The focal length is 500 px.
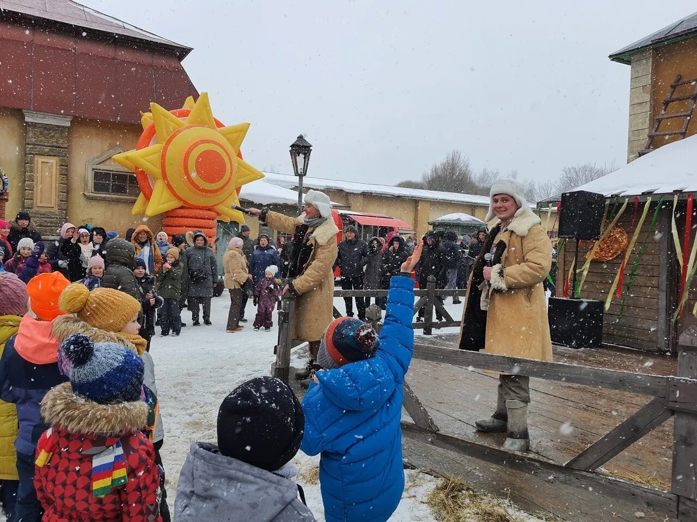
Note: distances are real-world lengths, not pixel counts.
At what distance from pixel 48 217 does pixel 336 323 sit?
12.1 m

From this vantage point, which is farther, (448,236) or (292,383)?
(448,236)

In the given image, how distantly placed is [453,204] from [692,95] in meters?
22.9

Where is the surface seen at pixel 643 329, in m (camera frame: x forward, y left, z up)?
(7.75, -4.59, -1.06)

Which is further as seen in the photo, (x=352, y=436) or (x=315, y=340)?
(x=315, y=340)

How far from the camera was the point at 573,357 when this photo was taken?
23.3 feet

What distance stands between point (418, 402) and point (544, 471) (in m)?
0.87

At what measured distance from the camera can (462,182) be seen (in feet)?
183

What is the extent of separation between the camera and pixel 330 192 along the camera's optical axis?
26.7 meters

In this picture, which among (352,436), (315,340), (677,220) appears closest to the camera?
(352,436)

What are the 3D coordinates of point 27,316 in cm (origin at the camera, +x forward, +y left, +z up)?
(264, 170, -30)

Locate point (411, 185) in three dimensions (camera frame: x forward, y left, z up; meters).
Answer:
(57.66, -7.29, 8.74)

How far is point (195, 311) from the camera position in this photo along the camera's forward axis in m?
9.37

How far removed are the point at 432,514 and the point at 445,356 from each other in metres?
0.96

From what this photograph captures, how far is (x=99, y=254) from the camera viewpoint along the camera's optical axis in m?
7.43

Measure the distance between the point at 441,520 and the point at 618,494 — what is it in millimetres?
953

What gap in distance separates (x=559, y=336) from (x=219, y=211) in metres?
7.47

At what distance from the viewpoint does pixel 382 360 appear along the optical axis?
2.25 meters

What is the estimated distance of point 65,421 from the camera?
173 cm

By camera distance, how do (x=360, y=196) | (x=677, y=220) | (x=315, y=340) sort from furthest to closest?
(x=360, y=196), (x=677, y=220), (x=315, y=340)

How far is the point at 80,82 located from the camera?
12219mm

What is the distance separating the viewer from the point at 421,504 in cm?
304

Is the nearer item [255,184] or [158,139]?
[158,139]
